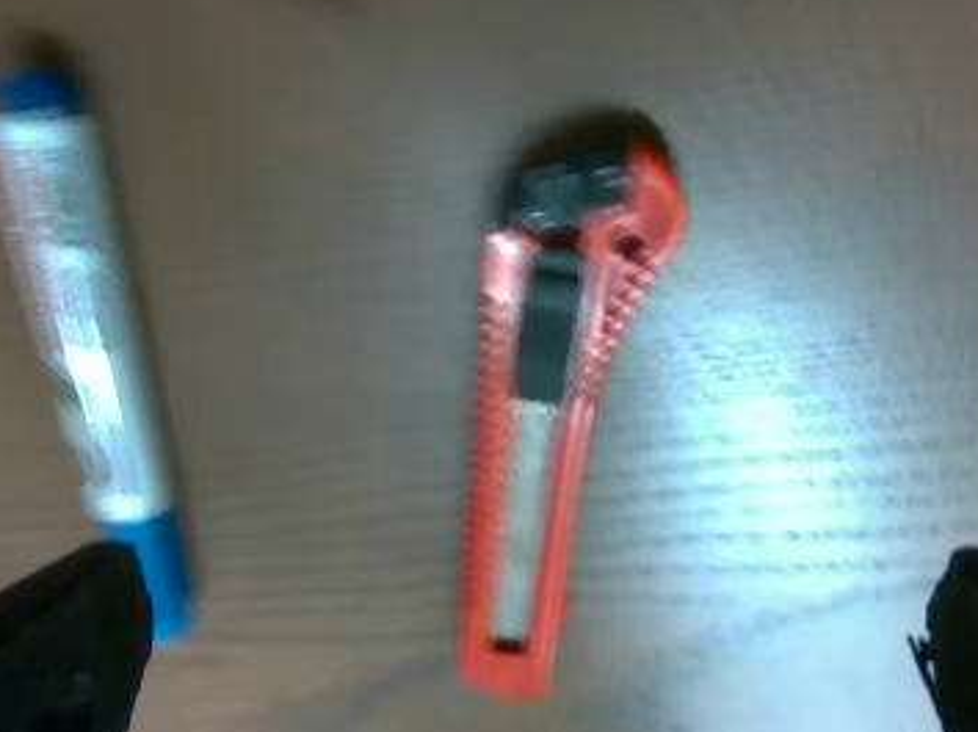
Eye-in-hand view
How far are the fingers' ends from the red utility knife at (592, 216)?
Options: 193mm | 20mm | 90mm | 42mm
90mm
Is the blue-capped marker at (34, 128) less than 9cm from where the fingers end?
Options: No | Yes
No
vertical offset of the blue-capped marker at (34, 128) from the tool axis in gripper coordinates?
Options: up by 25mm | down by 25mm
up by 25mm
